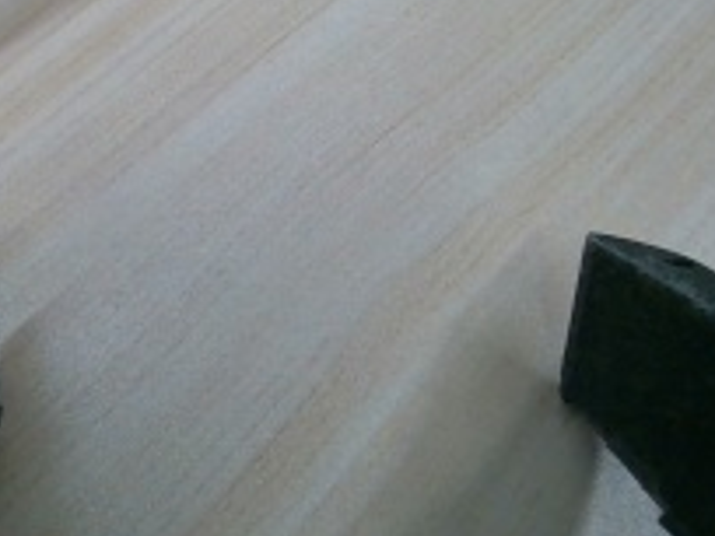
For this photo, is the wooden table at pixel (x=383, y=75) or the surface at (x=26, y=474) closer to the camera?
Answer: The surface at (x=26, y=474)
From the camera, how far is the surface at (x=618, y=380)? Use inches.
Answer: 3.6 in
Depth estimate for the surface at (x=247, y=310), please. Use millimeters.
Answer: 109 mm
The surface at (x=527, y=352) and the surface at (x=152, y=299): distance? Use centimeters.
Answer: 5.4 cm
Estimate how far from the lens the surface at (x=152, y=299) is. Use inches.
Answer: 4.2 in
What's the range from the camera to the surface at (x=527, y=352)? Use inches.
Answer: 4.5 in
